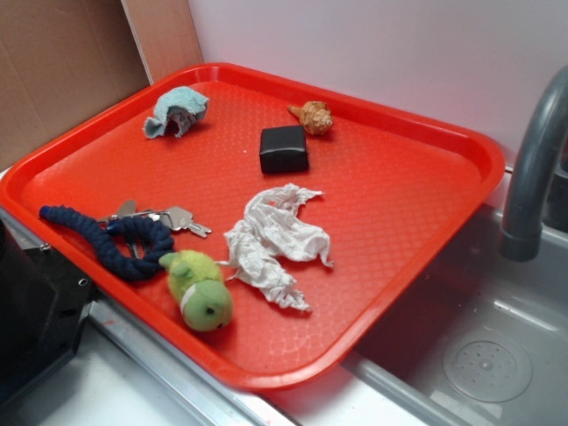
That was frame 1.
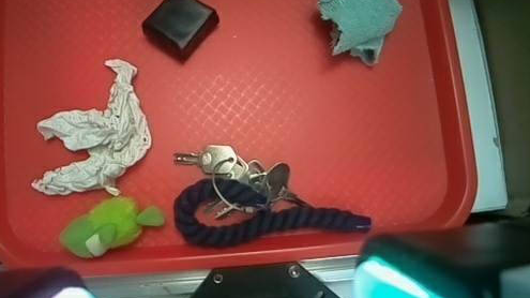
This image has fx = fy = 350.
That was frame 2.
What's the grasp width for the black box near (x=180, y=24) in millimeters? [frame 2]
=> 43 millimetres.
